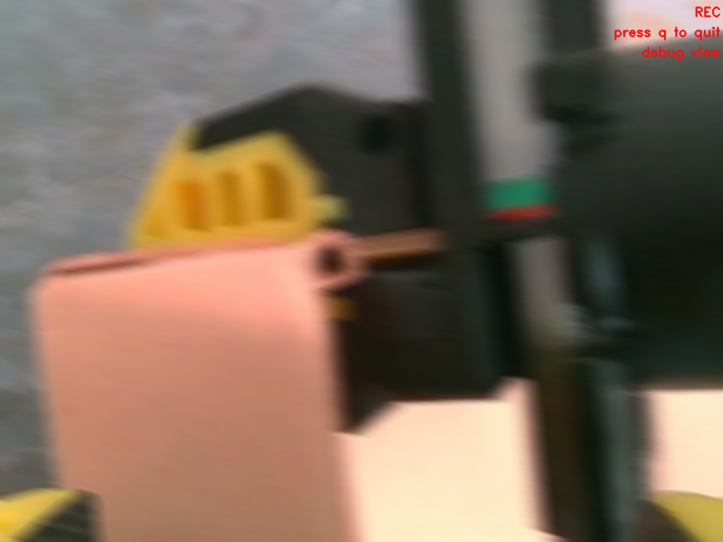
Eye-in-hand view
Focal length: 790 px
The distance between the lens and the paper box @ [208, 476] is 0.105 m.
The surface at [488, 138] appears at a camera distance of 0.108 m.
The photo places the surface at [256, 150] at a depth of 0.134 m.
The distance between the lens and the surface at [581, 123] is 0.109 m.
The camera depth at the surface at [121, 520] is 0.110 m.
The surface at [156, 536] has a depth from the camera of 0.109 m.
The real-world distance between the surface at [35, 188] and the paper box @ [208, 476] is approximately 0.158 m.
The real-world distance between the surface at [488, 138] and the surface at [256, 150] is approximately 0.044 m.
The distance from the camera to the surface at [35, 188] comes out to 0.233 m.
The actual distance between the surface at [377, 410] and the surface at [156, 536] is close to 0.036 m.
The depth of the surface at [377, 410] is 0.122 m.
